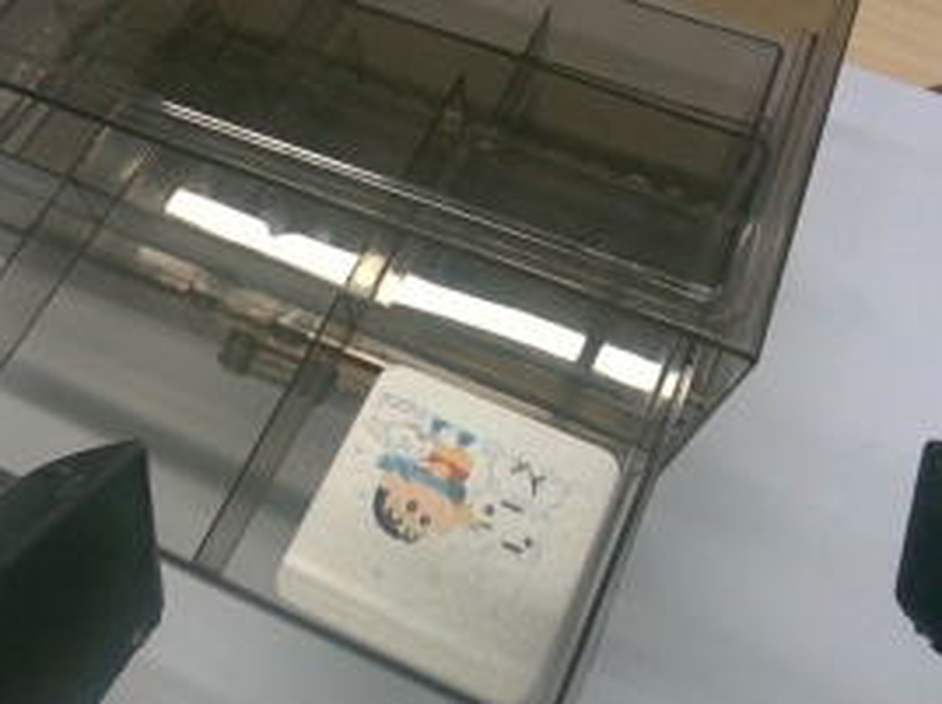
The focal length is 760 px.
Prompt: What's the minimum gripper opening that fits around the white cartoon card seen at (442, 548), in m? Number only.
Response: 0.057

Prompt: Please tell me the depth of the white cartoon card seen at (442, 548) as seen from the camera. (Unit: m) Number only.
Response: 0.155

